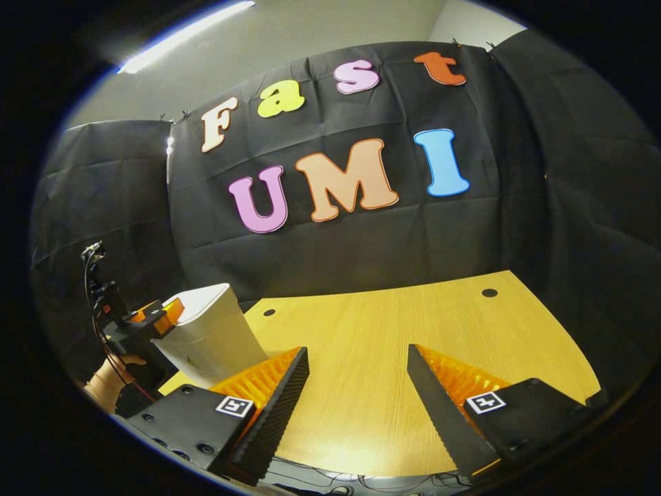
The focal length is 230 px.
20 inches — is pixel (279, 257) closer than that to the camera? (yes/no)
no
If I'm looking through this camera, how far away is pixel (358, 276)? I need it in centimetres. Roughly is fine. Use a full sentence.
The range from the camera to pixel (358, 276) is 100 centimetres.
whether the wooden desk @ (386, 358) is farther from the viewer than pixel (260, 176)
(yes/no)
no
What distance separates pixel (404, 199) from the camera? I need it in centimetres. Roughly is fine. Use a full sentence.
Seen from the camera, pixel (404, 199) lies at a depth of 87 centimetres.
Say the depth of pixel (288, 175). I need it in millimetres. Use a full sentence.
The depth of pixel (288, 175) is 974 millimetres.
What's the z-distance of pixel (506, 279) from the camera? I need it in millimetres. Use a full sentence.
Pixel (506, 279) sits 724 millimetres from the camera.
